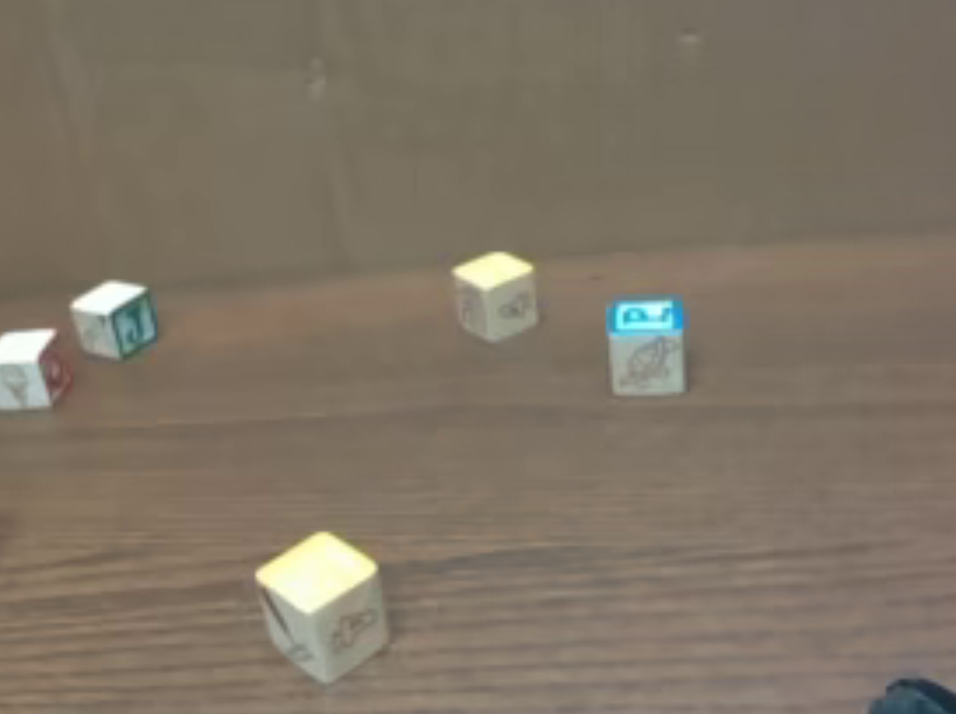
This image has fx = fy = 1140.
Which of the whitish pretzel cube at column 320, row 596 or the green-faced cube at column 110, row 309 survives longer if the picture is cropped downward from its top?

The whitish pretzel cube.

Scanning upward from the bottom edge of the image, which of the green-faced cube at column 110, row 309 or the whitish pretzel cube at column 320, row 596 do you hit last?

The green-faced cube.

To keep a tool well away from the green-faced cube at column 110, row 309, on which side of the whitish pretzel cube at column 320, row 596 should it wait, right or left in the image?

Right.

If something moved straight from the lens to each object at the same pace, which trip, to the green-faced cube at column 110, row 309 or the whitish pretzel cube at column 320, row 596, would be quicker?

The whitish pretzel cube.

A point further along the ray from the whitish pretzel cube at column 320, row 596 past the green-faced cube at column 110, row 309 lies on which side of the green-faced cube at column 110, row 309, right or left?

Left.

